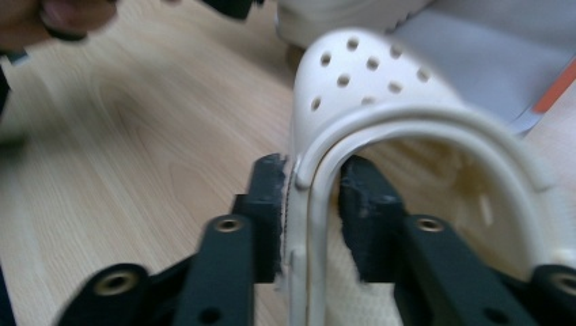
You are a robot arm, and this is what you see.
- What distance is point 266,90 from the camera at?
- 25.5 cm from the camera.
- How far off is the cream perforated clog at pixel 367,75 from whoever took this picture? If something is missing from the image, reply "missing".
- The cream perforated clog at pixel 367,75 sits about 13.1 cm away.
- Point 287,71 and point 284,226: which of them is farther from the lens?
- point 287,71
